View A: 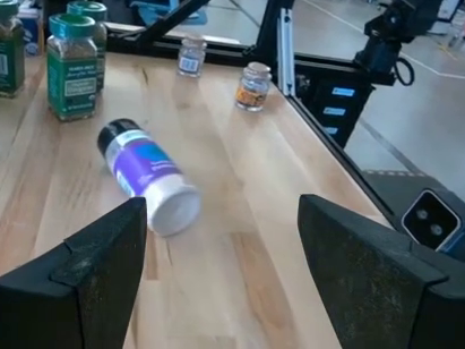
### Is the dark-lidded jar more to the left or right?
left

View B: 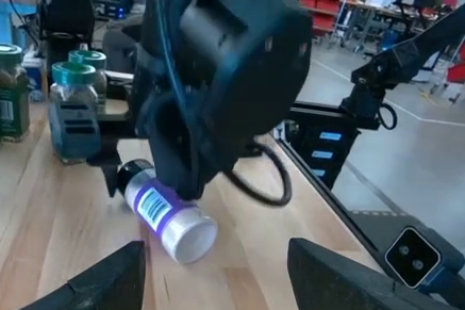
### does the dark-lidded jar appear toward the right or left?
left

